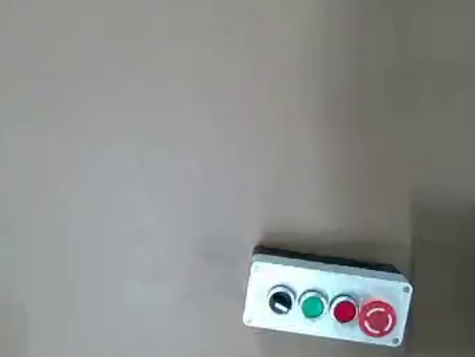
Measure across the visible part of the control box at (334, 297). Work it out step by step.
Physical size ~ 16.7 cm
Edges: (248, 285), (407, 308)
Size in the image = sqrt((407 - 248)**2 + (308 - 285)**2) = 161 px
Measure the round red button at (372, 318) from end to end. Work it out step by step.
Physical size ~ 3.8 cm
Edges: (359, 318), (396, 318)
Size in the image = 396 - 359 = 37 px
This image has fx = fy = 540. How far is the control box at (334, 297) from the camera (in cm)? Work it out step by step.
Distance from the camera = focal length * physical size / size in the image = 540 * 16.7 / 161 = 56.0 cm
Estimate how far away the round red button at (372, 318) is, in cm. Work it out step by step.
Distance from the camera = focal length * physical size / size in the image = 540 * 3.8 / 37 = 55.5 cm
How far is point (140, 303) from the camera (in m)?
0.63
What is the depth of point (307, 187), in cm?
60.8
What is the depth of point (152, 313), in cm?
63.5
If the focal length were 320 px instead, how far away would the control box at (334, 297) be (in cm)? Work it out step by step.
Distance from the camera = focal length * physical size / size in the image = 320 * 16.7 / 161 = 33.2 cm
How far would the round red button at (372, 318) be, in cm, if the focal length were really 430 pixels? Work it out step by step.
Distance from the camera = focal length * physical size / size in the image = 430 * 3.8 / 37 = 44.2 cm
